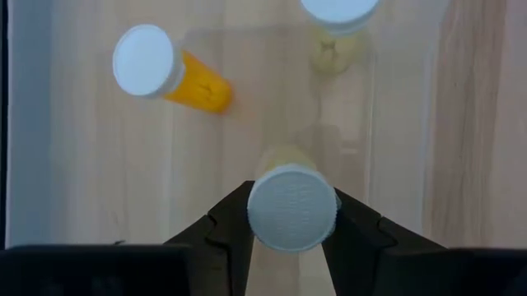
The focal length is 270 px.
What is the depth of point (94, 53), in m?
0.20
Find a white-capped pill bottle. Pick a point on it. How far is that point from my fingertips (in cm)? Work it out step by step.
Where the fingertips would meet: pixel (290, 196), depth: about 11.0 cm
White-capped pill bottle: pixel (291, 205), depth: about 7.7 cm
Forward = object depth - fingertip depth = 7.7 - 11.0 = -3.3 cm
Right of the fingertips: about -0.3 cm
Down from the fingertips: about -0.3 cm
Total distance = sqrt(forward^2 + right^2 + down^2) = sqrt((-3.3)^2 + (-0.3)^2 + (-0.3)^2) = 3.3 cm
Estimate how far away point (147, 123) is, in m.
0.18
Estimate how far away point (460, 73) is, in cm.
14.7
